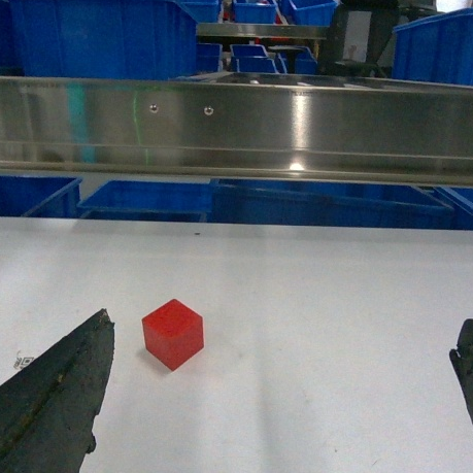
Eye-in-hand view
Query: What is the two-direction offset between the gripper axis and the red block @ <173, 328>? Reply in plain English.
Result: Needs 69 mm to the left and 151 mm down to point at the red block @ <173, 328>.
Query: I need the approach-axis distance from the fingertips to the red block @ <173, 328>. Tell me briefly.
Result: Estimated 160 mm.
